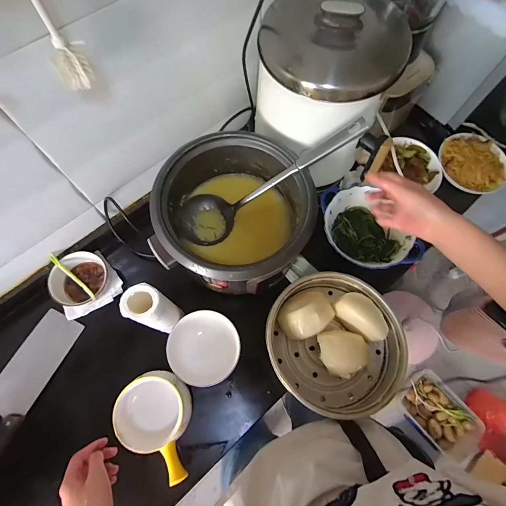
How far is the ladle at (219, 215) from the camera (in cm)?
56.8
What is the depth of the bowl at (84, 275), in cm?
66.0
